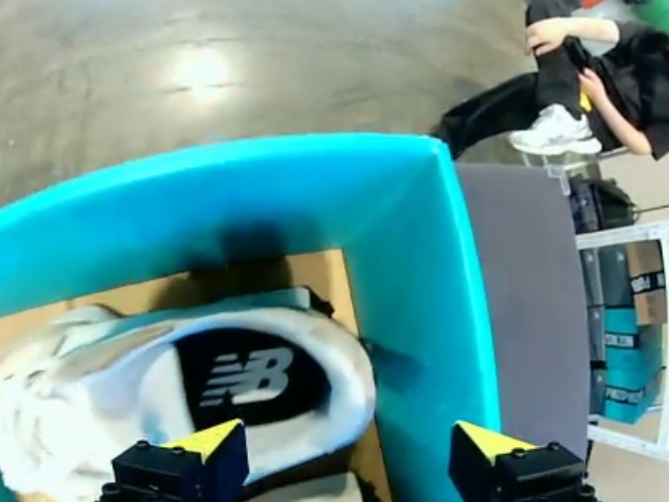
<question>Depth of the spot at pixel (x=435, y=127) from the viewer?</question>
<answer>120.3 cm</answer>
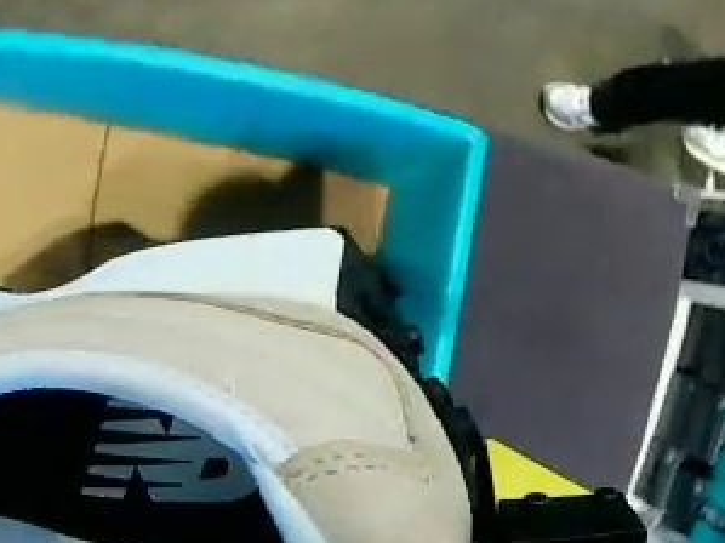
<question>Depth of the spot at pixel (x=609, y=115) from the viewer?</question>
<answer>112.2 cm</answer>
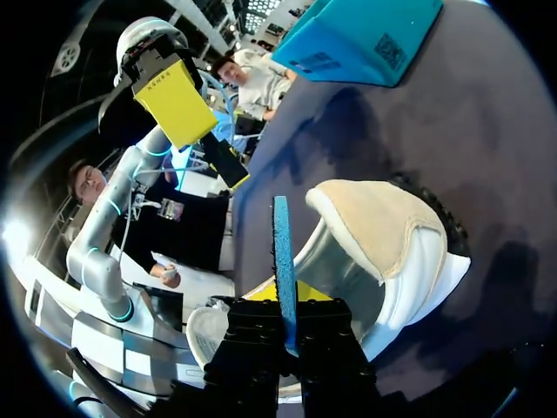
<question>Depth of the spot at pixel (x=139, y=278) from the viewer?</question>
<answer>189.5 cm</answer>
